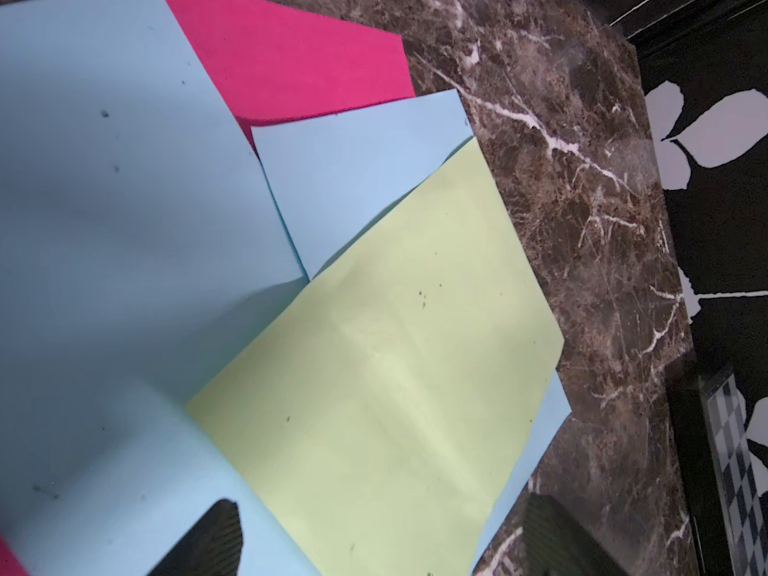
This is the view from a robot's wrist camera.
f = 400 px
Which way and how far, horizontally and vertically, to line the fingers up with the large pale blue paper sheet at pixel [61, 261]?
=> 8.8 centimeters left / 4.5 centimeters up
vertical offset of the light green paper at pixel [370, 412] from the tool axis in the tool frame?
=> 3.1 centimeters down
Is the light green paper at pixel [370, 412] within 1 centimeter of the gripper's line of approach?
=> Nope
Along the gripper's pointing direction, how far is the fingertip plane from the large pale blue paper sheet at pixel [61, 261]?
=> 3.9 centimeters
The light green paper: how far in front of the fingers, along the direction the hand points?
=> 6.5 centimeters
